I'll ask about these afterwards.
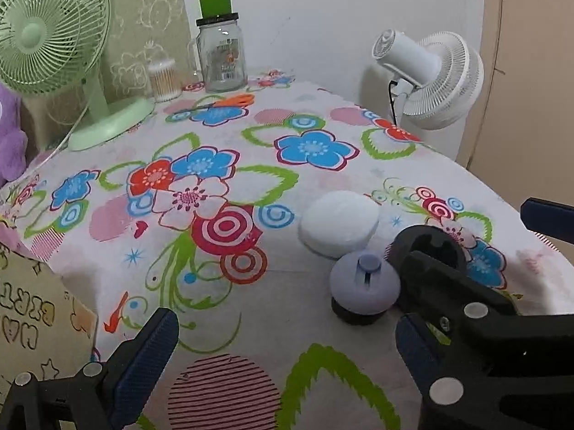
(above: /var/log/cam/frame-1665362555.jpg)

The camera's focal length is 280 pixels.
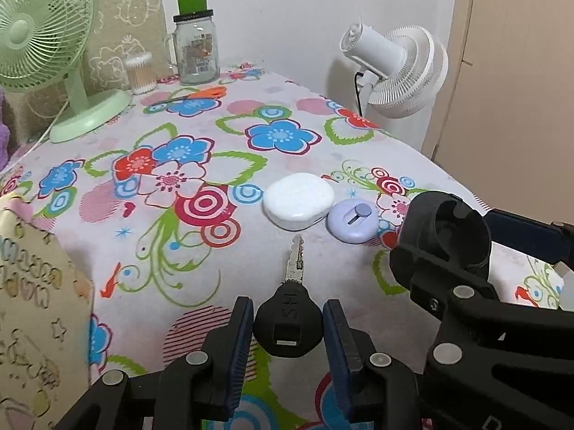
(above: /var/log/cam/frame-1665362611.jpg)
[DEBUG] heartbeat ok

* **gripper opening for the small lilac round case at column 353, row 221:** 0.04 m
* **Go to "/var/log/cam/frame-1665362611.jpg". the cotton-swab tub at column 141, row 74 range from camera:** 0.42 m
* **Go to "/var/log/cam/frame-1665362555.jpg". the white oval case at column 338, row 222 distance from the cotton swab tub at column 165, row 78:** 0.45 m
